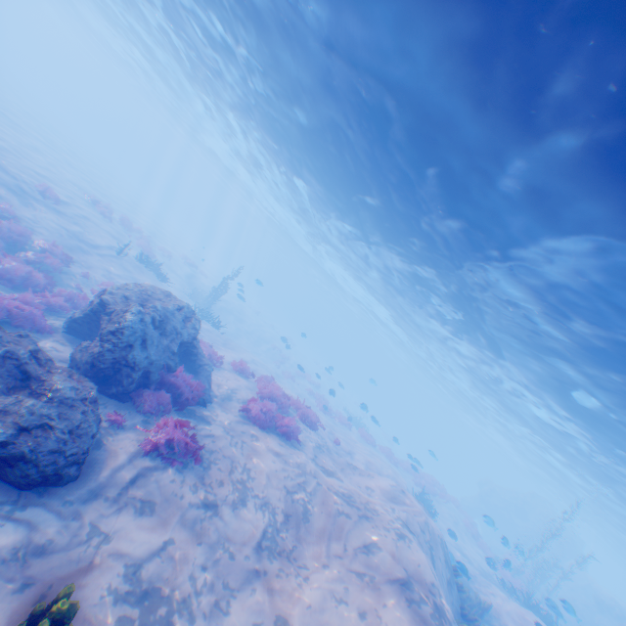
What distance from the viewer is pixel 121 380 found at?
8070mm

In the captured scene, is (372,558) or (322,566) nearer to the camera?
(322,566)

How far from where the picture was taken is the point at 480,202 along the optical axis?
11211 mm

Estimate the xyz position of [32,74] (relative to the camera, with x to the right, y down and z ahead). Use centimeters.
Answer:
(-6704, -5698, 7488)

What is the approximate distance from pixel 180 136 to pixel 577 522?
10149 centimetres

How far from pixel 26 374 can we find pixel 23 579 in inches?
126

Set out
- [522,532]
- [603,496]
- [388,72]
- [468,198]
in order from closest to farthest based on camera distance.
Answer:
[388,72] < [468,198] < [603,496] < [522,532]

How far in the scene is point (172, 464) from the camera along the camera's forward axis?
275 inches

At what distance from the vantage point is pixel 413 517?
11062 millimetres

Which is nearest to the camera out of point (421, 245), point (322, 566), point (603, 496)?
point (322, 566)

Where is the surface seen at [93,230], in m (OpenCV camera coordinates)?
(-13.83, -5.21, 19.72)

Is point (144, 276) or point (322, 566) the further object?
point (144, 276)

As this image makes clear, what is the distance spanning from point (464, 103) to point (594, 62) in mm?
3148

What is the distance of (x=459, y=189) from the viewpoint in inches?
454

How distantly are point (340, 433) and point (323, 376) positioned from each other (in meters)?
30.9

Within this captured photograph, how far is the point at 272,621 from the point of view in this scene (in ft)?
18.2

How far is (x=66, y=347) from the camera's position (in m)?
9.15

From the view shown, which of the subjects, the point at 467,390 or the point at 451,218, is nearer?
the point at 451,218

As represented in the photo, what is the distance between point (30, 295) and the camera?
395 inches

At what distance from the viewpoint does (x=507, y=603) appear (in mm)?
15102

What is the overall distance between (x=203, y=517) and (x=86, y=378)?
407 centimetres

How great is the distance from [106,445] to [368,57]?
1296cm

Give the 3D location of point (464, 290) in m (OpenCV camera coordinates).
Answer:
(8.55, -1.30, 17.72)
